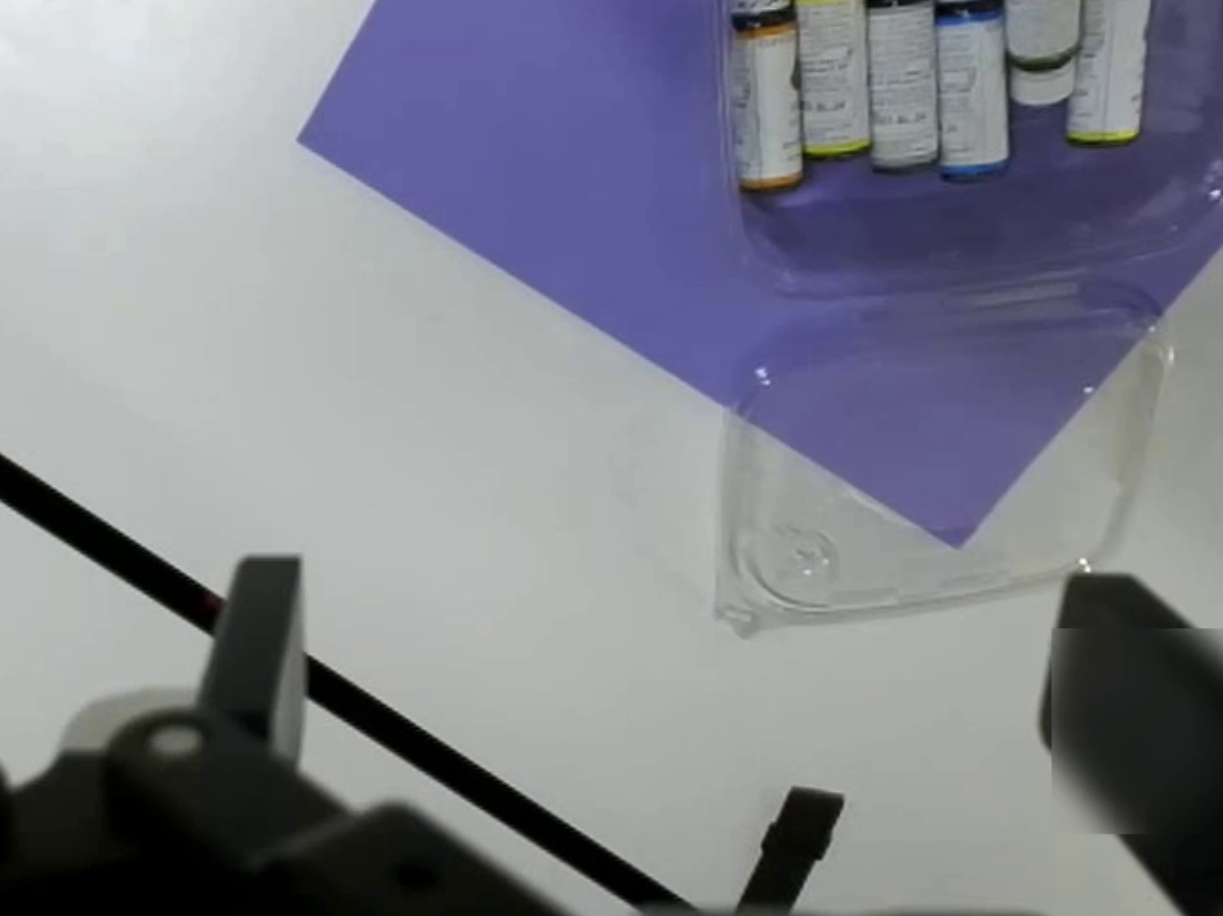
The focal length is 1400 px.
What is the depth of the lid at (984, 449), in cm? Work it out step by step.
Actual span: about 17.4 cm
Edges: (725, 475), (1148, 433)
Span in the image = sqrt((1148 - 725)^2 + (475 - 433)^2) = 425 px
Distance = focal length * actual span / span in the image = 1400 * 17.4 / 425 = 57.3 cm
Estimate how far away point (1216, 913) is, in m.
0.129
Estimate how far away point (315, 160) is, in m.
0.523
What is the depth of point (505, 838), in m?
0.655
